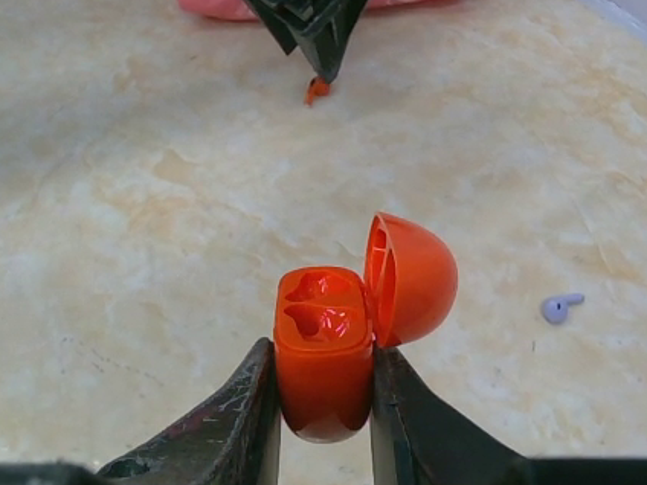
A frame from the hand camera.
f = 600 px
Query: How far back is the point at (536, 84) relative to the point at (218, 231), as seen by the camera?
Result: 11.8 cm.
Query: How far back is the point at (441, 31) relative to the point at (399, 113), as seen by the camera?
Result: 7.9 cm.
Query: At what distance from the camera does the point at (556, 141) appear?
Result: 48.1 cm.
